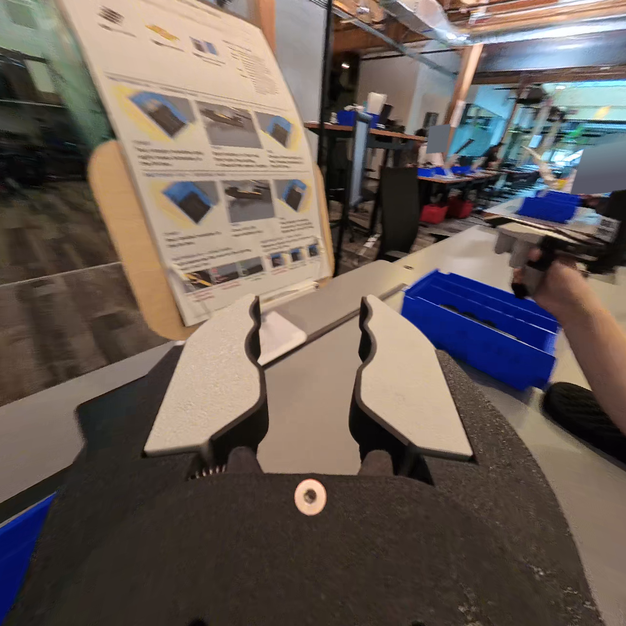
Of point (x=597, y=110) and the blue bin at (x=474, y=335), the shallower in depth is the blue bin at (x=474, y=335).
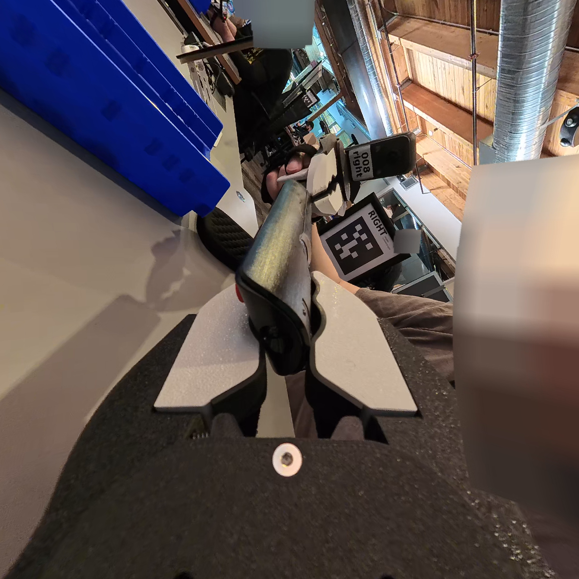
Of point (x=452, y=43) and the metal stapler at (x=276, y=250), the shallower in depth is the metal stapler at (x=276, y=250).
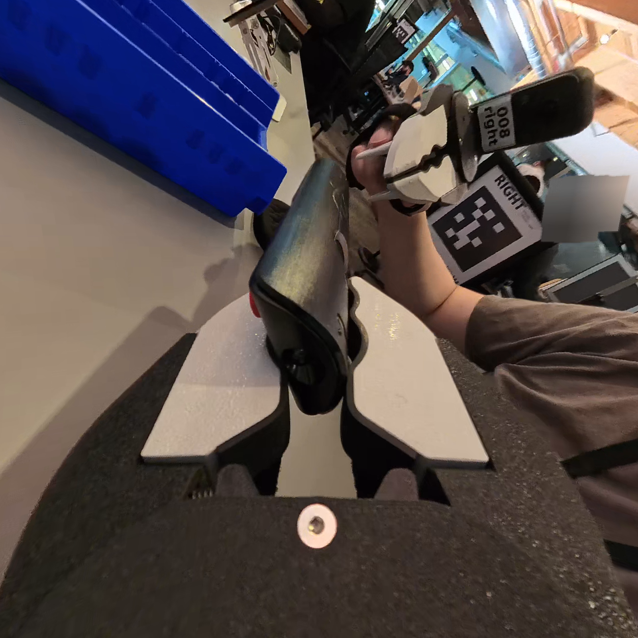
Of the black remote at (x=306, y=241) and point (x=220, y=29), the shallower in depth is the black remote at (x=306, y=241).
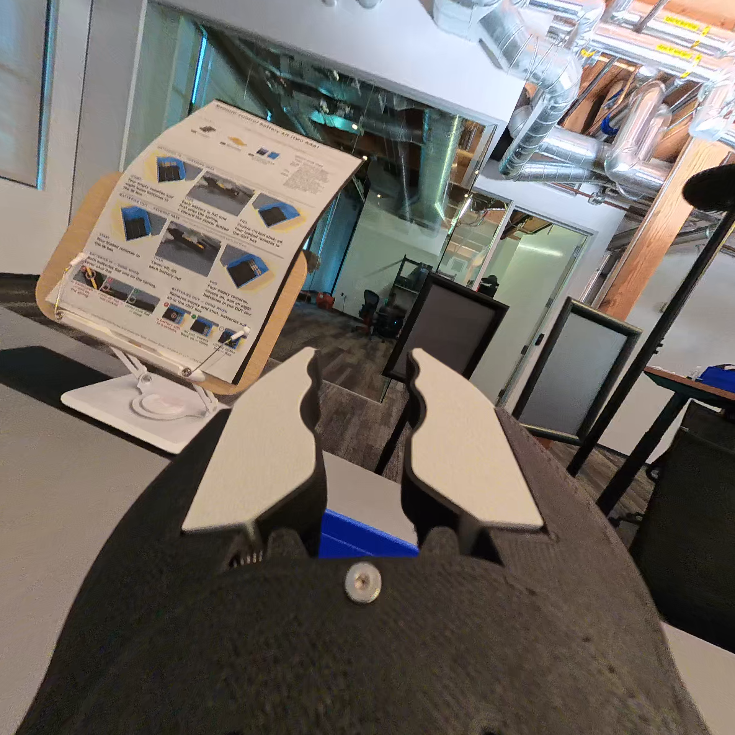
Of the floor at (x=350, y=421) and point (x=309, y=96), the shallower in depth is the floor at (x=350, y=421).
